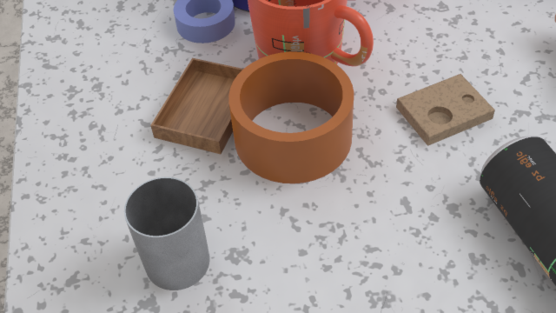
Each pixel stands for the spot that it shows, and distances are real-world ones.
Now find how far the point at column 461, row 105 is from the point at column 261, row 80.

0.16 m

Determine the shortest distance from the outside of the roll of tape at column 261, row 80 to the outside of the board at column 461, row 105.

0.04 m

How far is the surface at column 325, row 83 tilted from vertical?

0 degrees

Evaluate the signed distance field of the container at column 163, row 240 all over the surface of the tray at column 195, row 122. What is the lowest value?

0.08 m

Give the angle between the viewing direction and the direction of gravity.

40 degrees

